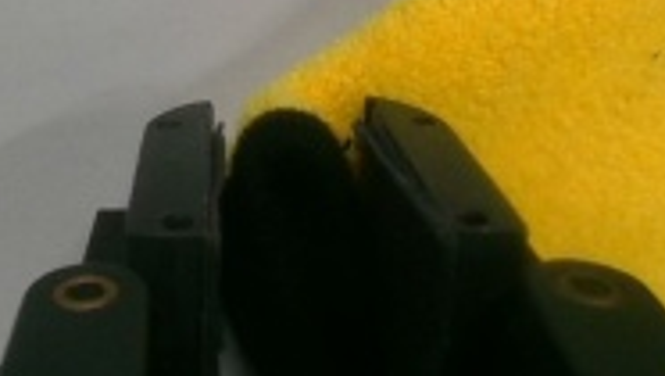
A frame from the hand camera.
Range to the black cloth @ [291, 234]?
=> Approximately 8.9 cm
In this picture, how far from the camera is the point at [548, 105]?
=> Approximately 10.9 cm
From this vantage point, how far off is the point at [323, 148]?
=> Approximately 9.1 cm
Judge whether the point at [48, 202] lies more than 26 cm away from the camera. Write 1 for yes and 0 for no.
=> 0
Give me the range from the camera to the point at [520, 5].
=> Approximately 10.3 cm
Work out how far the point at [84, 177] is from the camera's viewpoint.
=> Approximately 11.1 cm
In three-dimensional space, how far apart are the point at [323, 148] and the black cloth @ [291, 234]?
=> Approximately 1.1 cm
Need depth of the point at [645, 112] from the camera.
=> Approximately 11.1 cm
